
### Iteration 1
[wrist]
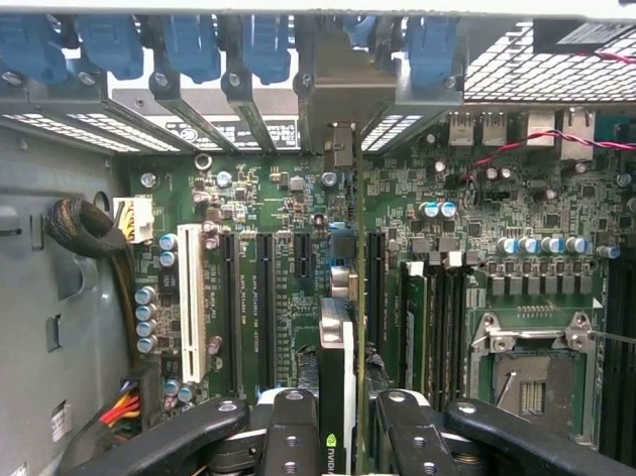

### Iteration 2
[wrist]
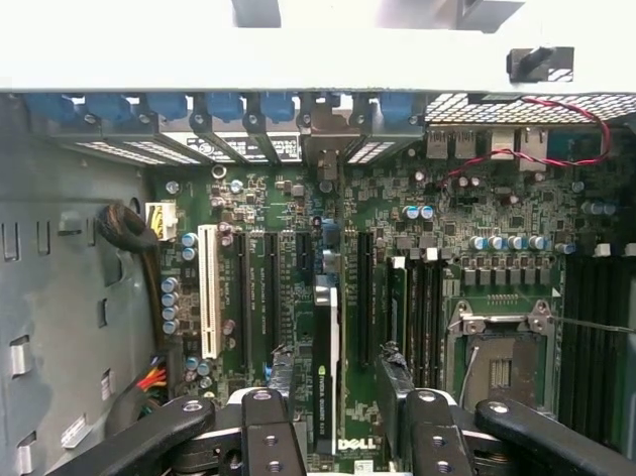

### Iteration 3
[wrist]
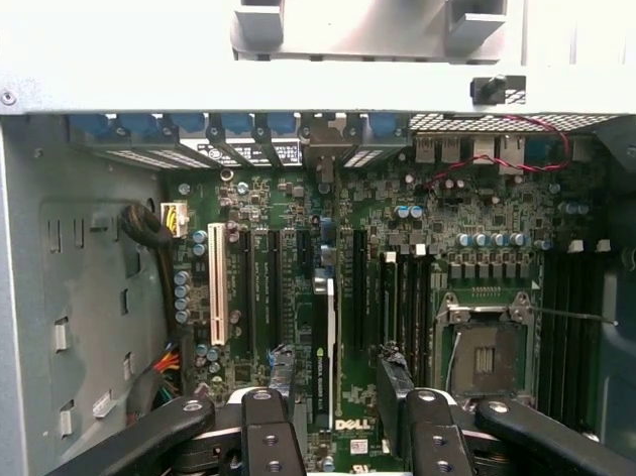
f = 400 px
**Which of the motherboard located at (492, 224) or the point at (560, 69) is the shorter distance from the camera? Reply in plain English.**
The point at (560, 69), by the look of it.

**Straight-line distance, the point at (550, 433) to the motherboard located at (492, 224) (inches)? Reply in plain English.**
Estimated: 8.9 inches.

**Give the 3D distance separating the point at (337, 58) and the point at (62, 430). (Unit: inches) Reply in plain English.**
I'd say 11.2 inches.

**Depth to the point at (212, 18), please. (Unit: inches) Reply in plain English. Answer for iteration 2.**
That's 10.4 inches.

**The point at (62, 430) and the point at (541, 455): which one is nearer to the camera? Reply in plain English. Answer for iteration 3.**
The point at (541, 455) is closest.

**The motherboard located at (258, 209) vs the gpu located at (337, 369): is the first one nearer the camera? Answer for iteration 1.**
No

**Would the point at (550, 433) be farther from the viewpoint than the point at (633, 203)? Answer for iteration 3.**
No

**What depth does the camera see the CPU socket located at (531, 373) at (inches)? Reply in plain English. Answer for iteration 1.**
Around 9.1 inches.

